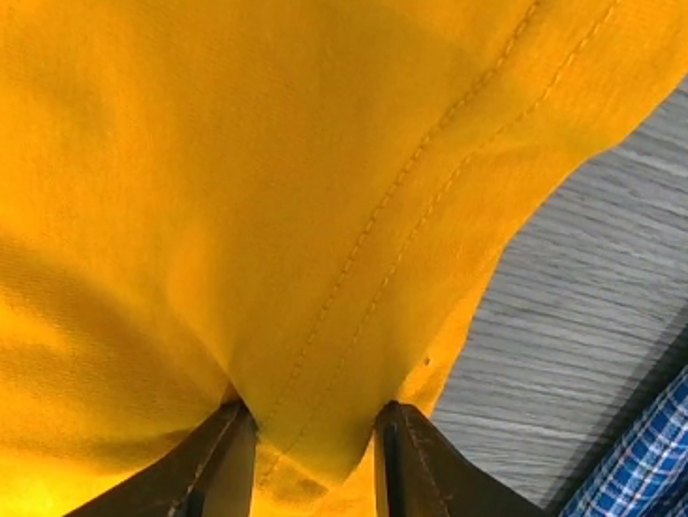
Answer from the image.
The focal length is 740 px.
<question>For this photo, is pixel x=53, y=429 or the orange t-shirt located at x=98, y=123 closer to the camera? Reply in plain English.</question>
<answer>The orange t-shirt located at x=98, y=123, by the look of it.</answer>
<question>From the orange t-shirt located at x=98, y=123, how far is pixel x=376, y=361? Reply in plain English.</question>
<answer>I get 62 millimeters.</answer>
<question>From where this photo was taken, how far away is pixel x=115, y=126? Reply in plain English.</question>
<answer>Approximately 106 millimeters.</answer>
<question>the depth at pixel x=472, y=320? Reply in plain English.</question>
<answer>Roughly 152 millimeters from the viewpoint.</answer>
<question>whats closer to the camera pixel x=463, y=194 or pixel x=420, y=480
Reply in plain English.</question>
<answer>Pixel x=420, y=480 is closer to the camera.</answer>
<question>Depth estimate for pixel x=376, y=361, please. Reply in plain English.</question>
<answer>133 millimeters from the camera.</answer>
